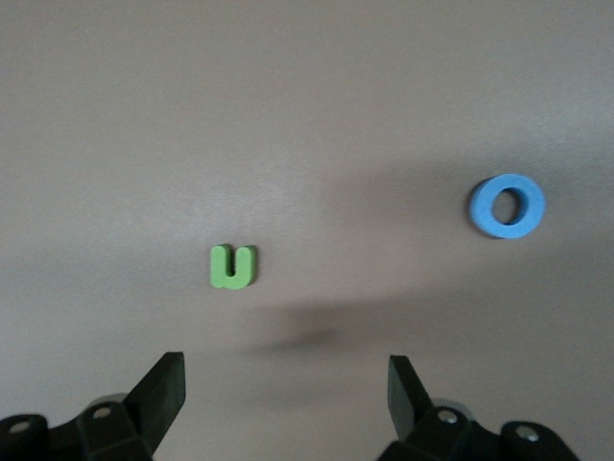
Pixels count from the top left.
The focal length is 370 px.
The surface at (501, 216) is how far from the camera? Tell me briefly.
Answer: From the lens, the surface at (501, 216) is about 0.193m away.
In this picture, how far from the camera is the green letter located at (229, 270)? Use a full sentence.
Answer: Seen from the camera, the green letter located at (229, 270) lies at a depth of 0.211m.
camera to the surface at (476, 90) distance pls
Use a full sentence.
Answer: The range from the camera to the surface at (476, 90) is 0.189m.
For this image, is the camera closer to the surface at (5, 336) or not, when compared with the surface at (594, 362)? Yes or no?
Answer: no
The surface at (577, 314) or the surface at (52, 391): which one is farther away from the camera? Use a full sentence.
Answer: Between the surface at (577, 314) and the surface at (52, 391), the object deeper in the scene is the surface at (52, 391).
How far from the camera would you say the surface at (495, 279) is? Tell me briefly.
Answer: The depth of the surface at (495, 279) is 0.196m.
